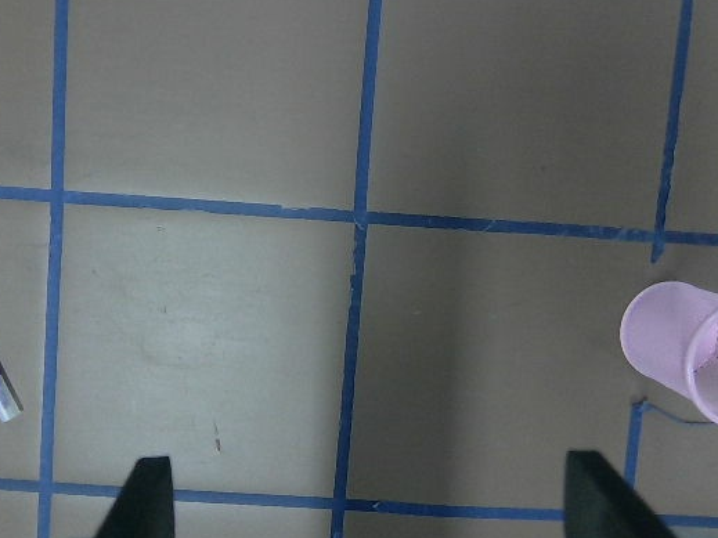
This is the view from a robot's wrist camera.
**From the tips of the fingers, how far is it to the pink cup near (688, 335)?
A. 36.2 centimetres
B. 77.1 centimetres**
A.

